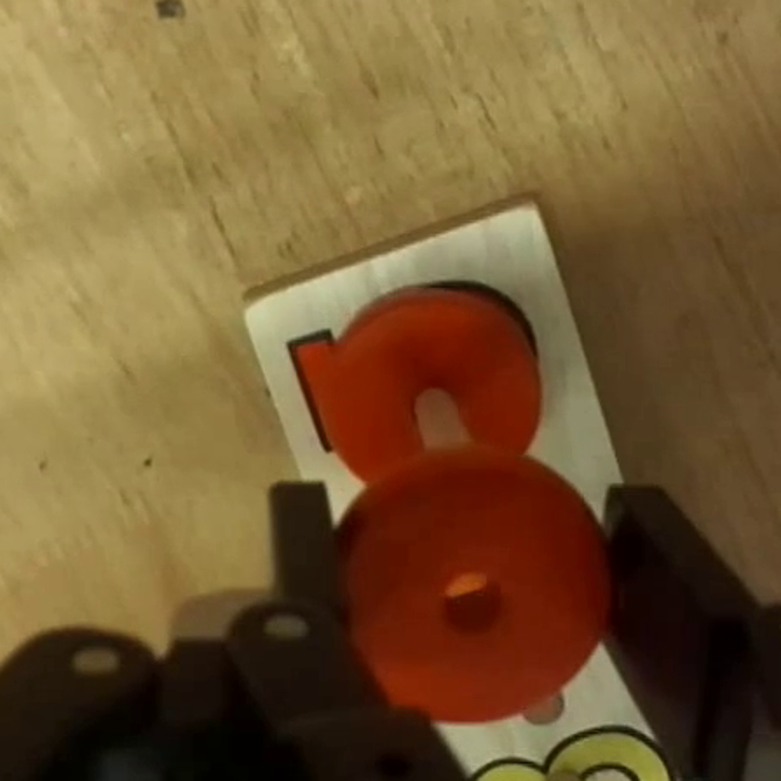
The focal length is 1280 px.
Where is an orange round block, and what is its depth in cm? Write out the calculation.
Pixel: (471, 544)
Edge pixels: (458, 448), (496, 719)
Size in pixels = sqrt((496 - 458)^2 + (719 - 448)^2) = 274 px
True size ≈ 3.6 cm
Distance = focal length * true size / size in pixels = 1280 * 3.6 / 274 = 16.8 cm
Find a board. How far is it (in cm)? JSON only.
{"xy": [550, 757], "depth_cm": 24.7}
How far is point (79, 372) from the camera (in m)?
0.238
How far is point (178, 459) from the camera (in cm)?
24.2
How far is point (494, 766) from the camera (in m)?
0.248
